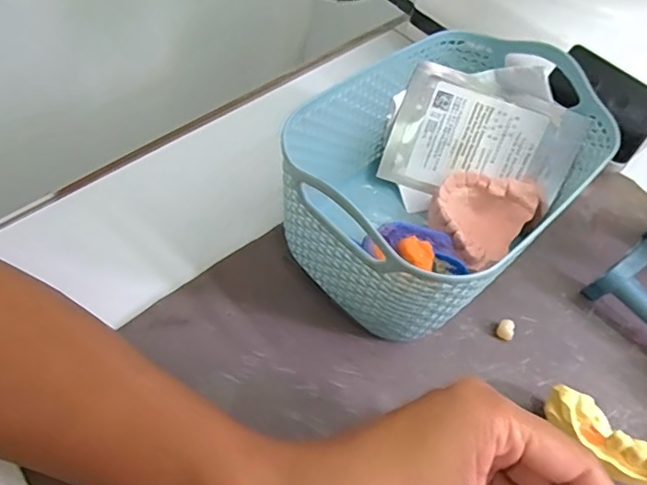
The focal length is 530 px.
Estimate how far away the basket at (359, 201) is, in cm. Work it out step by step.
Edge pixels: (318, 285), (567, 53)
Real size ≈ 18.8 cm
Size in the image = √((567 − 318)² + (285 − 53)²) = 340 px
Depth = focal length × real size ÷ size in the image = 530 × 18.8 ÷ 340 = 29.3 cm
